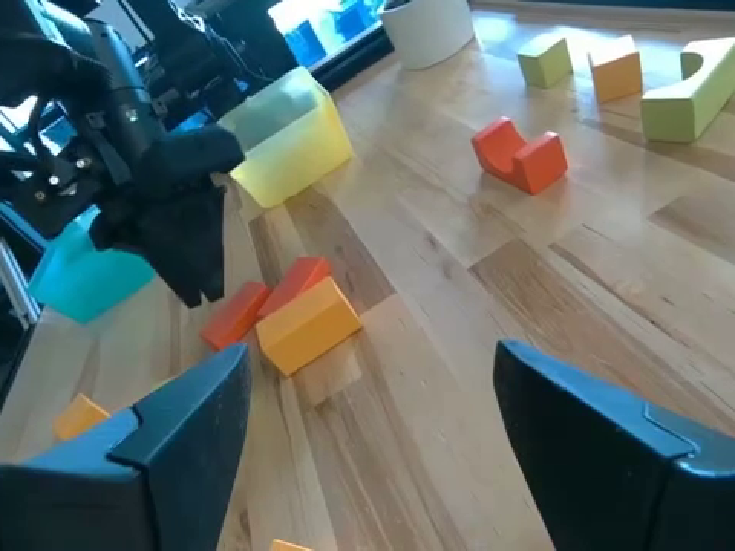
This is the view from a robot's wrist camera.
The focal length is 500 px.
(1) sideways and vertical correction to aim the gripper at the orange block near (527, 166)?
Solution: Right 11.7 centimeters / up 1.0 centimeters
(2) How far should the end effector advance along its axis to be level with the light green block near (680, 106)?
Solution: 20.2 centimeters
(3) Relative to where the hand is now, is the light green block near (680, 106) left or right?
Solution: Right
